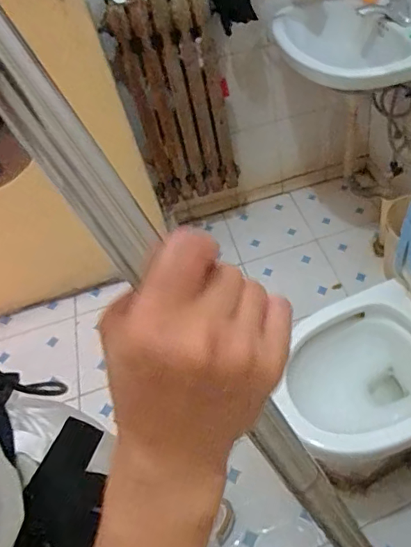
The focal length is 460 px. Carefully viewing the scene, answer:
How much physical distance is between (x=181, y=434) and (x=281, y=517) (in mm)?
1208

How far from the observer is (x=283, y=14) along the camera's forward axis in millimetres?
1354

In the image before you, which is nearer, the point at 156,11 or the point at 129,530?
the point at 129,530

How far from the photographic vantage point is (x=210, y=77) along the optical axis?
4.532 feet

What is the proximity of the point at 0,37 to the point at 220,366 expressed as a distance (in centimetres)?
13.9

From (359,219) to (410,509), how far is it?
1.085m

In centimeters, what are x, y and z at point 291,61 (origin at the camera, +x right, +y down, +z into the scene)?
(23.0, -57.3, 115.6)

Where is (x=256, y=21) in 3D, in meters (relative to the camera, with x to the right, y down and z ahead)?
(0.150, -0.761, 1.296)

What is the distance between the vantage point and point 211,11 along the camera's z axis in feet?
4.120

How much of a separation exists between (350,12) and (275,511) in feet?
4.677

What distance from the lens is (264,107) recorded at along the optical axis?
5.269ft

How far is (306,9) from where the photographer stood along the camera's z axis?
52.61 inches

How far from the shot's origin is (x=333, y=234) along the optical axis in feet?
5.990

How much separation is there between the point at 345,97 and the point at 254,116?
1.201ft

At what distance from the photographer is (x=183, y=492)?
217mm

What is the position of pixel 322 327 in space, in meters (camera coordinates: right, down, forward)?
(0.312, 0.138, 1.211)

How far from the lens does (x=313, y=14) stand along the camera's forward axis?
4.397 ft

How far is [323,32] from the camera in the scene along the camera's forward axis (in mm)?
1349
